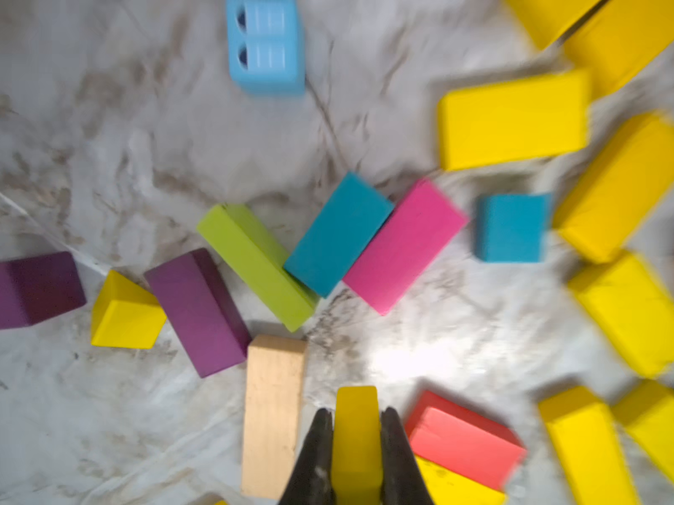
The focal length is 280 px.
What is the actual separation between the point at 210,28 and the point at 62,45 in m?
0.07

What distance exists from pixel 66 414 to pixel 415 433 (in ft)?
0.69

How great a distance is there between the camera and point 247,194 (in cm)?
15.0

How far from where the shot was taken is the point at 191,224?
15.5 centimetres

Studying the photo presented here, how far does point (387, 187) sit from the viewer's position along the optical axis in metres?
0.14

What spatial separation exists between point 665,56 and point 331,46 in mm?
153

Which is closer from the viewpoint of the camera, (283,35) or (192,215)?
(283,35)

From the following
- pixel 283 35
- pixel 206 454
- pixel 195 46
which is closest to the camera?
pixel 283 35

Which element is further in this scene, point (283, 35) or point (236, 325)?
point (236, 325)

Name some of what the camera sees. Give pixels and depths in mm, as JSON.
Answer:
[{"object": "red block", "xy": [461, 437], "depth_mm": 145}, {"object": "tan bar", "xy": [272, 410], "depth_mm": 153}, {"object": "small yellow block", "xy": [357, 437], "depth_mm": 79}]

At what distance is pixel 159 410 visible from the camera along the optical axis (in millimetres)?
176

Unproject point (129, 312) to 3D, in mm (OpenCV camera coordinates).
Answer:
(-105, 29, 152)

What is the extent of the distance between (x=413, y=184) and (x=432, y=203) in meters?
0.02

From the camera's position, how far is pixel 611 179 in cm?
11.9

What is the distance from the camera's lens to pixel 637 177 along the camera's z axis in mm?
118

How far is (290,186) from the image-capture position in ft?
0.48

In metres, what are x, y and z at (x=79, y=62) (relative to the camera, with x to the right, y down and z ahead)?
(-0.121, -0.085, 0.147)

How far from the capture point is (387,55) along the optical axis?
0.437 feet
